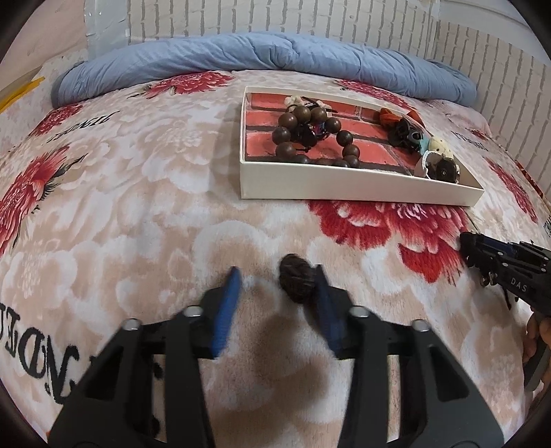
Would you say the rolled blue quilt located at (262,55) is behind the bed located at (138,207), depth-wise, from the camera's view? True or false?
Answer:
True
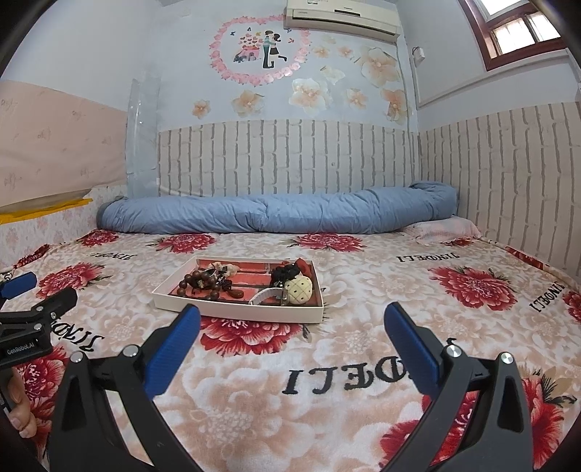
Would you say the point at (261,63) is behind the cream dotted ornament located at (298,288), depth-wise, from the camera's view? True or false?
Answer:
True
